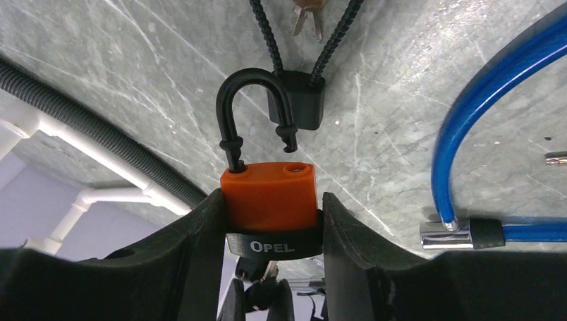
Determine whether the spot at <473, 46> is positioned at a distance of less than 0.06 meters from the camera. nope
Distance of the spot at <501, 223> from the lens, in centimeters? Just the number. 23.5
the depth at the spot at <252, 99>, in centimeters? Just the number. 22.4
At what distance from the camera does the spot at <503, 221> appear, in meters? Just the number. 0.240
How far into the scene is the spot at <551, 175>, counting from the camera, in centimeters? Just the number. 18.2
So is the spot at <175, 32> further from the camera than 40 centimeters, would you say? nope
